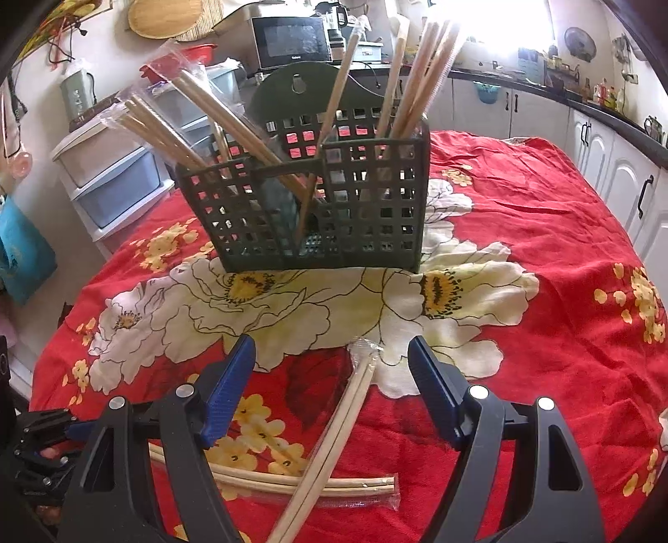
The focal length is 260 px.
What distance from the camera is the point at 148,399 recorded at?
5.41 inches

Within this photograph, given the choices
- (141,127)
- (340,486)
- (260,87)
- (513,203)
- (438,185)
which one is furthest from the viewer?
(438,185)

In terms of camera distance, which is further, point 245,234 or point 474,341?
point 245,234

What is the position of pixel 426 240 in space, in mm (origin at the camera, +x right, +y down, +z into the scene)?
(84, -30, 214)

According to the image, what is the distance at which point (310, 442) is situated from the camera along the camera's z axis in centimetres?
11.7

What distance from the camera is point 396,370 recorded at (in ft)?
0.458

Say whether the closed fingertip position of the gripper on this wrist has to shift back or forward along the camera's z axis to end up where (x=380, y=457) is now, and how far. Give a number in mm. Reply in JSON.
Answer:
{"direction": "back", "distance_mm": 24}

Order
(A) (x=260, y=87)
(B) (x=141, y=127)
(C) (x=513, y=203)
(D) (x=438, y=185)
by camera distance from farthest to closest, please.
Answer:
(D) (x=438, y=185), (C) (x=513, y=203), (A) (x=260, y=87), (B) (x=141, y=127)

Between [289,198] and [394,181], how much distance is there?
7.7 cm

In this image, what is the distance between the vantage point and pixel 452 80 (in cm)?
117.2

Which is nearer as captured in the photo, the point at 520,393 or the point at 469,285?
the point at 520,393

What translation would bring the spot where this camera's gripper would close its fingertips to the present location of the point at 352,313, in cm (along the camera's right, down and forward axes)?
(1.3, -1.1, 4.1)

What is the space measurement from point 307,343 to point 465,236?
0.535ft

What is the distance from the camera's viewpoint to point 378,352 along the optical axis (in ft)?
0.492

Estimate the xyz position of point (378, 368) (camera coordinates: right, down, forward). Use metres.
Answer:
(0.028, 0.055, 0.143)

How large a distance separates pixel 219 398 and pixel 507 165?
43.2cm

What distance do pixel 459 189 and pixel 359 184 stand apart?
0.180 metres

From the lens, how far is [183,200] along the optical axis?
38.1cm

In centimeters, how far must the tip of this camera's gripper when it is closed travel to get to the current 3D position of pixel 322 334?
3.5

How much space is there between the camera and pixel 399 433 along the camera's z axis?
0.370 feet

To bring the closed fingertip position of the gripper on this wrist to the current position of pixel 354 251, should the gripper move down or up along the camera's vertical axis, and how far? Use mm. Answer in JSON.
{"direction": "up", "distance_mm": 54}

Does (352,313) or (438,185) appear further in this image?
(438,185)

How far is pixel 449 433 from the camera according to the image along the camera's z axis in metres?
0.063

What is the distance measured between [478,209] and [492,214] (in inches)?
0.64

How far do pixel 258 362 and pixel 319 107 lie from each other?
197mm

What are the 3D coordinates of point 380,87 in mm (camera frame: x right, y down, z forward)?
(359, -1382, 1492)

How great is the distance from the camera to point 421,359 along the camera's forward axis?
0.099 m
